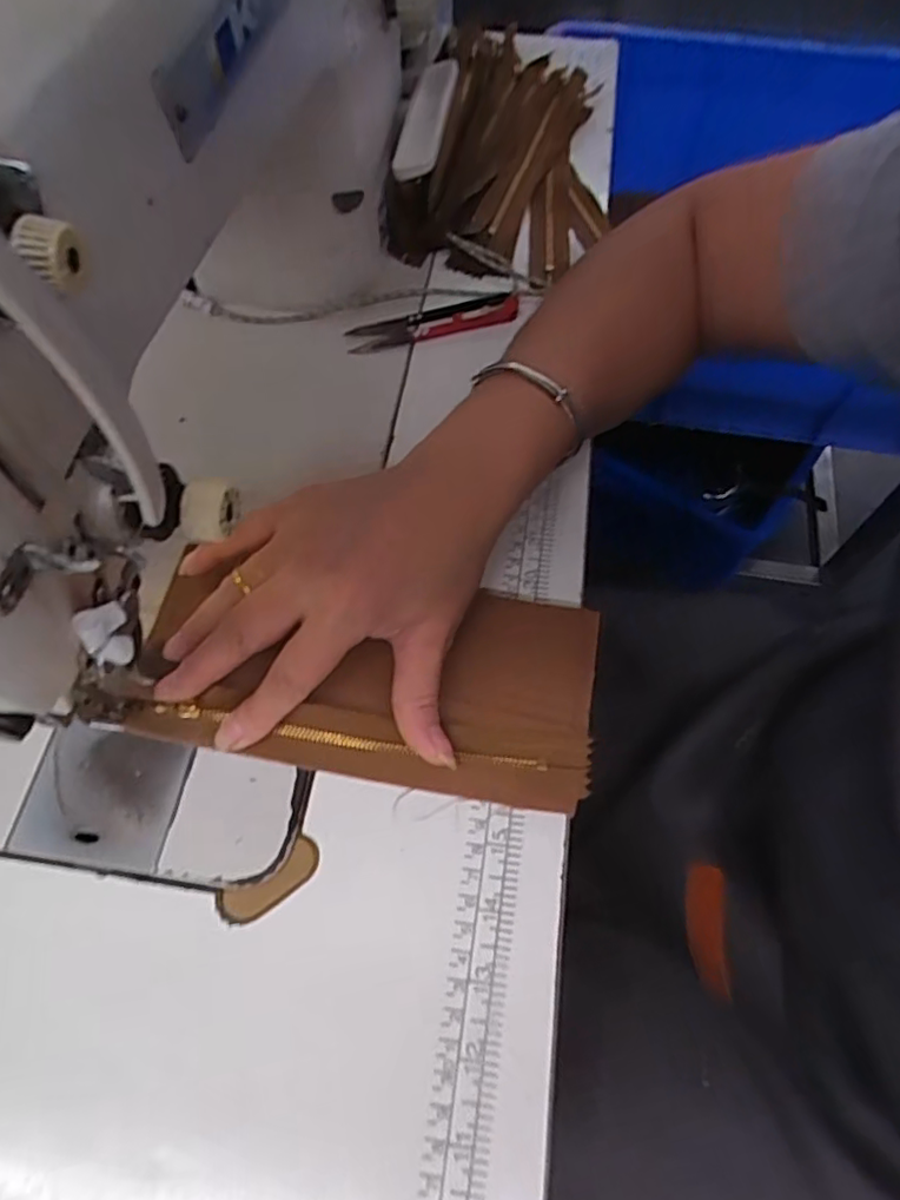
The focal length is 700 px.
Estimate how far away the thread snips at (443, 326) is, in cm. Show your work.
Edge pixels: (348, 339), (519, 298)
True size ≈ 11.0 cm
Size in the image = √((519 - 348)² + (339 - 298)²) = 176 px
Distance = focal length × true size / size in the image = 700 × 11.0 / 176 = 43.8 cm
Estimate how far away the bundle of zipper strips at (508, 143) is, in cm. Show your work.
Edge pixels: (480, 28), (480, 276)
True size ≈ 17.5 cm
Size in the image = 276 - 28 = 248 px
Distance = focal length × true size / size in the image = 700 × 17.5 / 248 = 49.4 cm
